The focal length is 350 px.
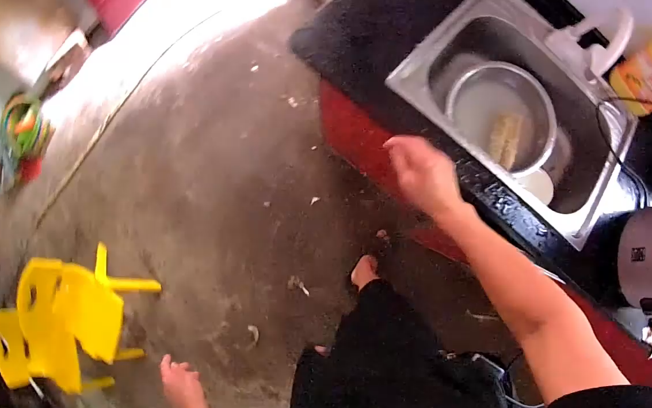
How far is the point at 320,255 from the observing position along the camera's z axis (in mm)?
1259

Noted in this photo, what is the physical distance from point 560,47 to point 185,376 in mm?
991

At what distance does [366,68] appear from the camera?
0.635m

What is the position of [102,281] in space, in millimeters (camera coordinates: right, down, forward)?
(-801, 278, 1038)

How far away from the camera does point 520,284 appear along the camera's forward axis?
1.179 ft

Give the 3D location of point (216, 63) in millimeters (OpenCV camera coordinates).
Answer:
(-478, -558, 1338)

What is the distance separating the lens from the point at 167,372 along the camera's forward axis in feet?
1.780

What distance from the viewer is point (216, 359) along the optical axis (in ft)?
4.029

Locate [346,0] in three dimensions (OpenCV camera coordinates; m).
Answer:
(0.024, -0.410, 0.637)

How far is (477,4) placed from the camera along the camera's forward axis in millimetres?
622

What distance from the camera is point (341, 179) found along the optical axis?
130.1 cm

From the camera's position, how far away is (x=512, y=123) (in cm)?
72.8

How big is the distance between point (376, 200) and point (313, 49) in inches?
28.50

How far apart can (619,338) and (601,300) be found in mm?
117

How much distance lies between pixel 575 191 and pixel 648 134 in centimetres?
26.4

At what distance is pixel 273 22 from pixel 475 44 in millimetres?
915

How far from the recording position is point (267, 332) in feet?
4.071
